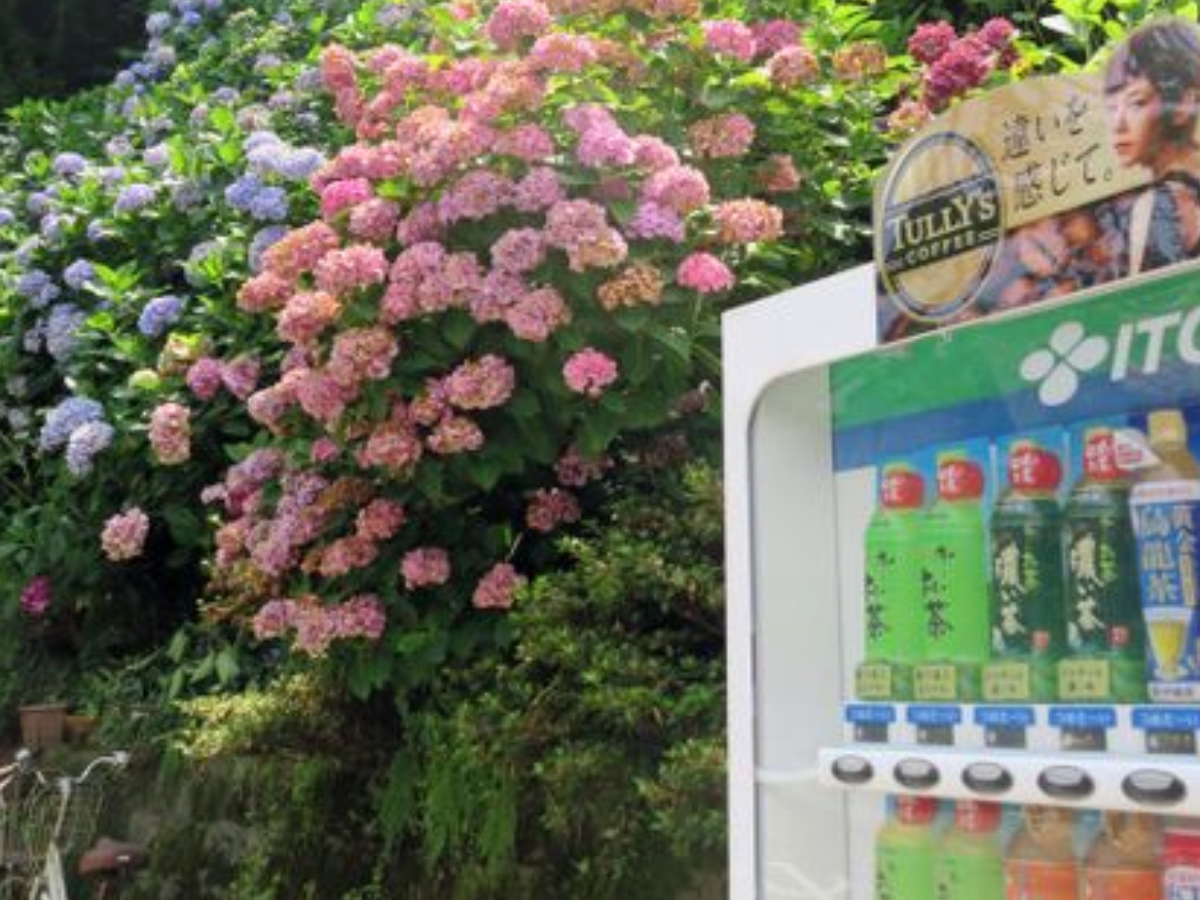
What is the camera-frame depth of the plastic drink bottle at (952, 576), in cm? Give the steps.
Opposite edges: (960, 451), (952, 701)
True size parallel to the image plane: about 35.3 cm
Size in pixels = sqrt((960 - 952)^2 + (701 - 451)^2) = 250 px
Focal length: about 1560 px
Depth = focal length * true size / size in pixels = 1560 * 35.3 / 250 = 220.3 cm
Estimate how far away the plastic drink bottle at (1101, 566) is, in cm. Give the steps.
Opposite edges: (1102, 427), (1101, 702)
True size parallel to the image plane: about 35.3 cm
Size in pixels = sqrt((1102 - 1101)^2 + (702 - 427)^2) = 275 px
Depth = focal length * true size / size in pixels = 1560 * 35.3 / 275 = 200.2 cm
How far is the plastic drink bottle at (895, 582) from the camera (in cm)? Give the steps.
Opposite edges: (898, 462), (888, 701)
True size parallel to the image plane: about 34.9 cm
Size in pixels = sqrt((898 - 888)^2 + (701 - 462)^2) = 239 px
Depth = focal length * true size / size in pixels = 1560 * 34.9 / 239 = 227.8 cm
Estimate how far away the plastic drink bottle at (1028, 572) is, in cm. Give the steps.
Opposite edges: (1030, 439), (1020, 703)
True size parallel to the image plane: about 35.4 cm
Size in pixels = sqrt((1030 - 1020)^2 + (703 - 439)^2) = 264 px
Depth = focal length * true size / size in pixels = 1560 * 35.4 / 264 = 209.2 cm
